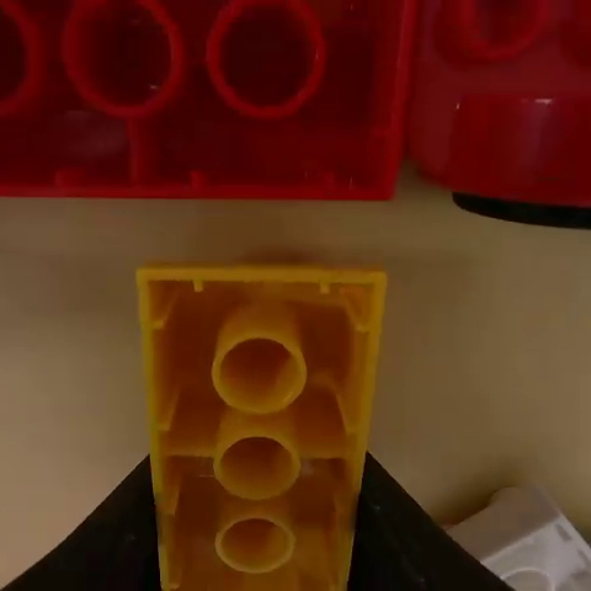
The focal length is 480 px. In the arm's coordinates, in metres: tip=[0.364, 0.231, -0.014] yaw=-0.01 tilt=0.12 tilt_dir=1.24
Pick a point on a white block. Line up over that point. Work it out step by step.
White block: pixel (541, 549)
Spot straight below the gripper: (256, 474)
Gap right in the image ≈ 0.058 m
Gap up in the image ≈ -0.016 m
Image right, in the arm's axes = (cos(yaw), sin(yaw)) = (cos(-0.01), sin(-0.01)) = (1.000, -0.010)
Image up, in the arm's axes = (-sin(yaw), cos(yaw)) = (0.010, 1.000)
Move = gap right * image right + gap up * image up = 0.058 * (1.000, -0.010) + (-0.016) * (0.010, 1.000) = (0.058, -0.017) m
Goal = tip + move = (0.364, 0.231) + (0.058, -0.017) = (0.422, 0.214) m
Distance to move = sqrt(0.058^2 + (-0.017)^2) = 0.060 m
Lined up before moving (within 0.02 m)? 0.060 >= 0.02, so no
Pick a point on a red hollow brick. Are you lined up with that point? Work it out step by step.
Red hollow brick: pixel (133, 137)
Spot straight below the gripper: (256, 474)
Gap right in the image ≈ -0.015 m
Gap up in the image ≈ 0.064 m
Image right, in the arm's axes = (cos(yaw), sin(yaw)) = (cos(-0.01), sin(-0.01)) = (1.000, -0.010)
Image up, in the arm's axes = (-sin(yaw), cos(yaw)) = (0.010, 1.000)
Move = gap right * image right + gap up * image up = -0.015 * (1.000, -0.010) + 0.064 * (0.010, 1.000) = (-0.014, 0.064) m
Goal = tip + move = (0.364, 0.231) + (-0.014, 0.064) = (0.350, 0.295) m
Distance to move = sqrt((-0.014)^2 + 0.064^2) = 0.066 m
Lined up (within 0.02 m)? 0.066 >= 0.02, so no
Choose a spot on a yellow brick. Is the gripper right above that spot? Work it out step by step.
Yellow brick: pixel (329, 431)
Spot straight below the gripper: (256, 474)
Gap right in the image ≈ 0.011 m
Gap up in the image ≈ 0.020 m
Image right, in the arm's axes = (cos(yaw), sin(yaw)) = (cos(-0.01), sin(-0.01)) = (1.000, -0.010)
Image up, in the arm's axes = (-sin(yaw), cos(yaw)) = (0.010, 1.000)
Move = gap right * image right + gap up * image up = 0.011 * (1.000, -0.010) + 0.020 * (0.010, 1.000) = (0.011, 0.020) m
Goal = tip + move = (0.364, 0.231) + (0.011, 0.020) = (0.375, 0.251) m
Distance to move = sqrt(0.011^2 + 0.020^2) = 0.023 m
Lined up (within 0.02 m)? 0.023 >= 0.02, so no
